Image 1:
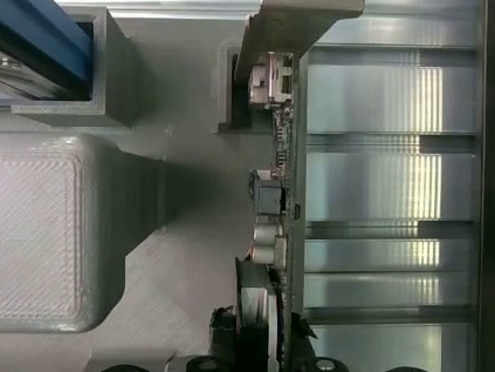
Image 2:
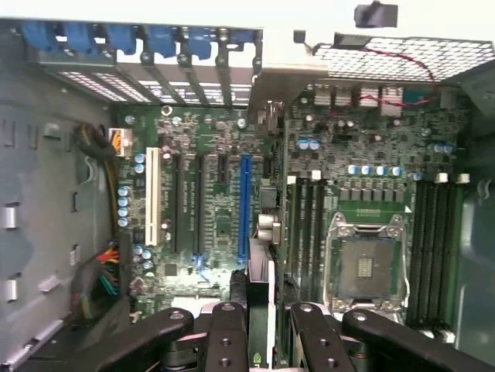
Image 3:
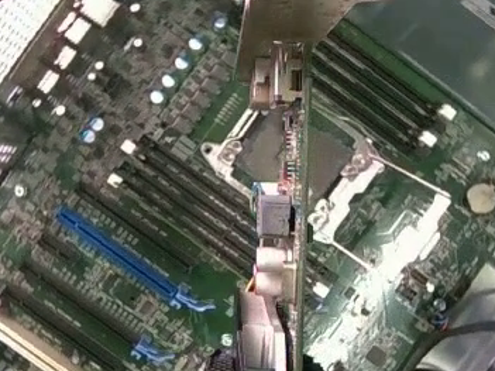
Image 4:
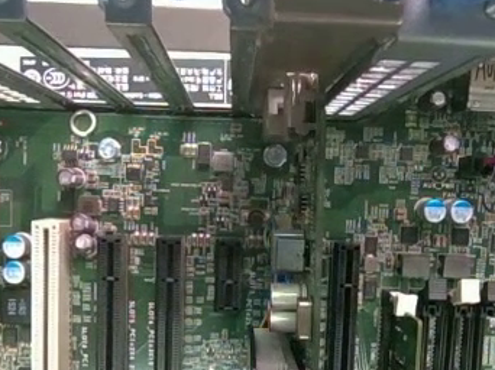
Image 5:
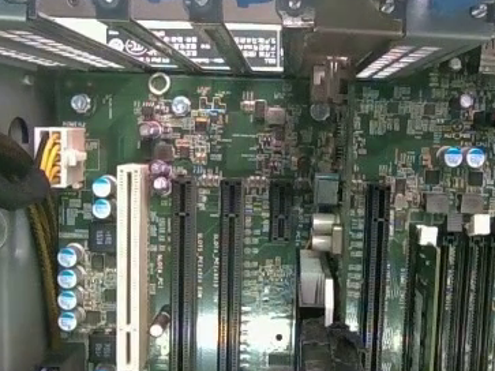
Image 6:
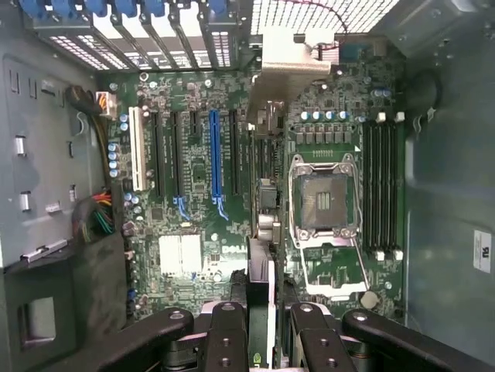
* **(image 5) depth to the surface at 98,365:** 24 cm
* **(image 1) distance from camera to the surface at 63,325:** 6 cm
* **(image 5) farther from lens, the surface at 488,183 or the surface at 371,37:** the surface at 488,183
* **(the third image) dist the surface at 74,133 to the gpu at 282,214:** 25 cm
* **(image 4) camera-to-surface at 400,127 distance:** 20 cm
